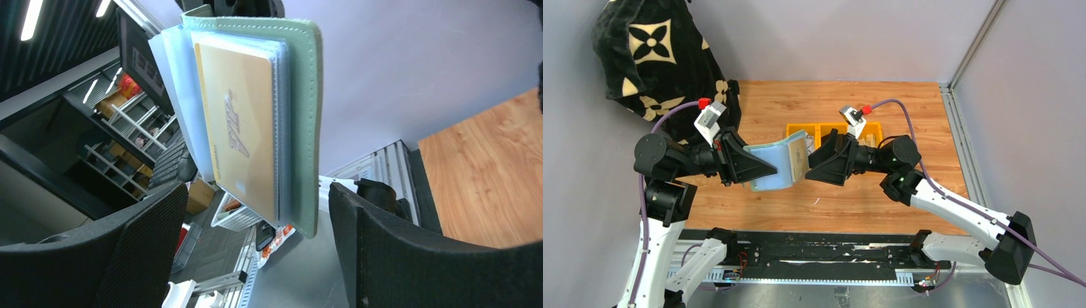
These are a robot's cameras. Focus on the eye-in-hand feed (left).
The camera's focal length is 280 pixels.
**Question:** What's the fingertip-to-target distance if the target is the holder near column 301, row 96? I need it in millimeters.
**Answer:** about 65mm

